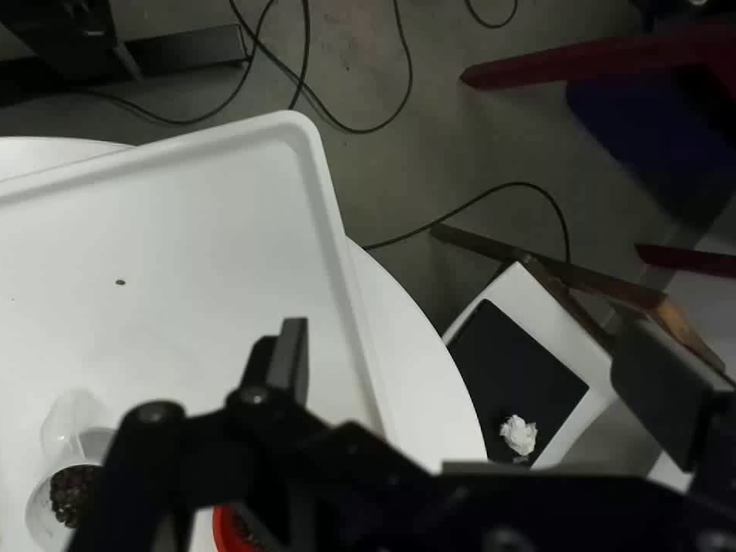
(1) Guess how far point (198, 434) is from the lens.
Solution: about 0.1 metres
(2) For the log: distance between point (299, 389) and point (205, 146)?
Solution: about 0.4 metres
(3) Measure the straight-line distance from point (198, 434) to point (512, 186).
Solution: about 1.5 metres
